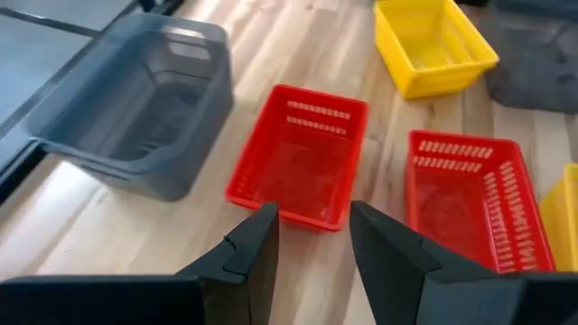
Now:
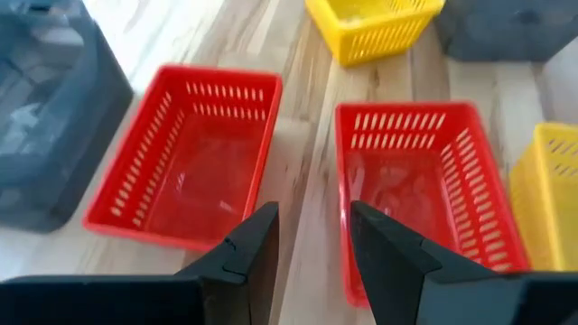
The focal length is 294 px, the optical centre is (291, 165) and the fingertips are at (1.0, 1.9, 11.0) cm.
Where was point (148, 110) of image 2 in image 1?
[264, 117]
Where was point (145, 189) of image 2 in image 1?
[254, 176]
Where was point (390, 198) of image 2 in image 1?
[440, 209]
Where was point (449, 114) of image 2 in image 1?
[495, 148]
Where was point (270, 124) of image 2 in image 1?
[362, 140]
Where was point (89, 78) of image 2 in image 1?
[218, 88]
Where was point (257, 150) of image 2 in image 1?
[342, 159]
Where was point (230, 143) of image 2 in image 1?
[316, 149]
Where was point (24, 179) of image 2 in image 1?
[167, 161]
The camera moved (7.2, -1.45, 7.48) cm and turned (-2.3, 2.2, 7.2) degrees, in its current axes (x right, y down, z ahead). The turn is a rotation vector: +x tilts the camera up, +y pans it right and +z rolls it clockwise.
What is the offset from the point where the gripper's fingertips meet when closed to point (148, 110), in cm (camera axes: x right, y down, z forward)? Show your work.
Same point in image 1: (264, 117)
Lens distortion: small
Corrected for the turn = (264, 117) rotated by (2.3, -2.2, -7.2) degrees = (246, 109)
Disparity in x = 246 - 148 = 98 px
Pixels from centre = 246 - 291 = -45 px
Depth = (focal length * move right - pixels from centre * move ahead) / disparity = (294 * 7.2 - (-45) * 7.48) / 98 = (2116.8 - (-336.6)) / 98 = 2453.4 / 98 = 25.0 cm
Right of the camera = (x - centre x) * depth / focal length = (148 - 291) * 25.0 / 294 = -12.2 cm
Down from the camera = (y - centre y) * depth / focal length = (110 - 165) * 25.0 / 294 = -4.7 cm
From the fingertips = (right, down, depth) - fingertips = (-12.2, -4.7, 25.0) - (1.0, 1.9, 11.0) = (-13.2, -6.6, 14.0) cm
Is that point where the fingertips would close? no
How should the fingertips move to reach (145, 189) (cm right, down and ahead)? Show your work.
Same point in image 1: (254, 176)
Lens distortion: small
Corrected for the turn = (254, 176) rotated by (2.3, -2.2, -7.2) degrees = (243, 170)
Disparity in x = 243 - 145 = 98 px
Pixels from centre = 243 - 291 = -48 px
Depth = (focal length * move right - pixels from centre * move ahead) / disparity = (294 * 7.2 - (-48) * 7.48) / 98 = (2116.8 - (-359.04)) / 98 = 2475.84 / 98 = 25.3 cm
Right of the camera = (x - centre x) * depth / focal length = (145 - 291) * 25.3 / 294 = -12.6 cm
Down from the camera = (y - centre y) * depth / focal length = (189 - 165) * 25.3 / 294 = 2.1 cm
From the fingertips = (right, down, depth) - fingertips = (-12.6, 2.1, 25.3) - (1.0, 1.9, 11.0) = (-13.6, 0.2, 14.3) cm
Is that point where the fingertips would close? no
